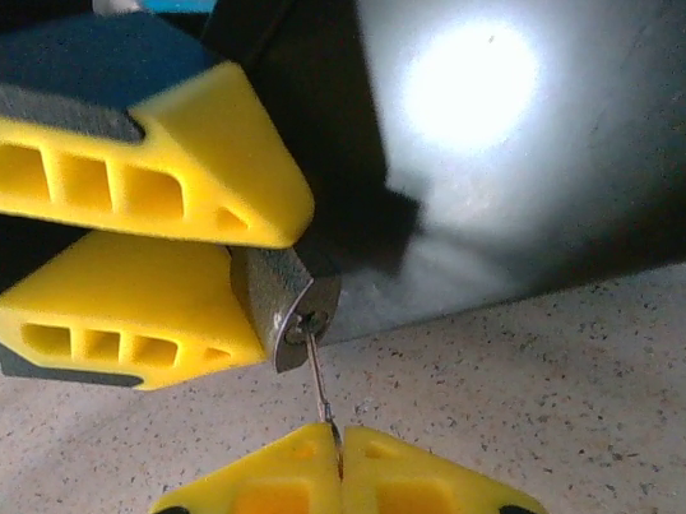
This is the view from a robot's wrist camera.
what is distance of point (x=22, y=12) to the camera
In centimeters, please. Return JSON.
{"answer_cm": 11.2}

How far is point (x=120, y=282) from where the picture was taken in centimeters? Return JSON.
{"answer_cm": 11.2}

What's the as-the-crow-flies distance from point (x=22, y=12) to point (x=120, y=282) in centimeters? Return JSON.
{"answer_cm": 6.6}

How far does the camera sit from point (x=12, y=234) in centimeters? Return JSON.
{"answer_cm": 11.2}

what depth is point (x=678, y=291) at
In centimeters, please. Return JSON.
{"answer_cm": 21.2}

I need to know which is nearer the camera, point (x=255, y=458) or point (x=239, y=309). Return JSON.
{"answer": "point (x=255, y=458)"}

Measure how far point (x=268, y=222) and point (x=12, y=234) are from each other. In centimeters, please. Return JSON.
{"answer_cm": 6.3}

